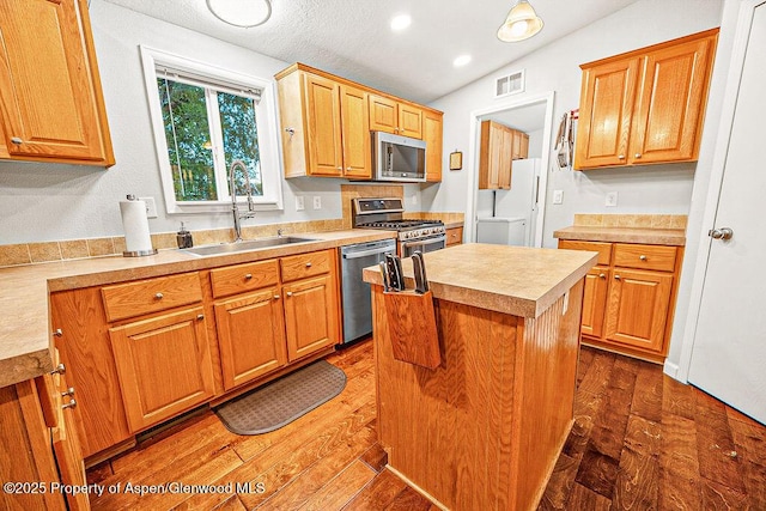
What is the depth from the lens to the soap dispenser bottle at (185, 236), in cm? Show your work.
Edges: (180, 221), (184, 248)
True size across the view ≈ 17.8 cm
Apparent size = √((184 - 180)² + (248 - 221)²) = 27 px
Focal length ≈ 310 px
Depth = focal length × true size / apparent size = 310 × 17.8 / 27 = 204.4 cm
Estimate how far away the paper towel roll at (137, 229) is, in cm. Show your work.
Edges: (131, 194), (137, 257)
True size across the view ≈ 34.0 cm
Apparent size = √((137 - 131)² + (257 - 194)²) = 63 px
Depth = focal length × true size / apparent size = 310 × 34.0 / 63 = 167.3 cm
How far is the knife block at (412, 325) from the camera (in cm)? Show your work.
Edges: (407, 291), (420, 367)
True size across the view ≈ 24.7 cm
Apparent size = √((420 - 407)² + (367 - 291)²) = 77 px
Depth = focal length × true size / apparent size = 310 × 24.7 / 77 = 99.4 cm
